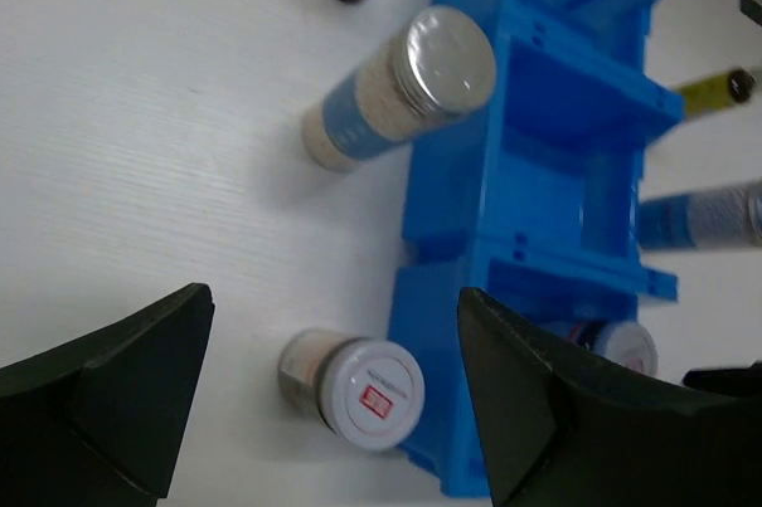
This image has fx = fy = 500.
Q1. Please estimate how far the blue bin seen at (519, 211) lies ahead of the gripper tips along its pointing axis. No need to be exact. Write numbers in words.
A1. Twenty-three centimetres

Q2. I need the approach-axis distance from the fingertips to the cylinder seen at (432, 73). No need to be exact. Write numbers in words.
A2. Fourteen centimetres

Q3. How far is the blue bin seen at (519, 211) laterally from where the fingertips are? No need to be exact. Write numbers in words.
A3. Right by sixteen centimetres

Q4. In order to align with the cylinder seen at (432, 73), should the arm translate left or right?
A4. Right

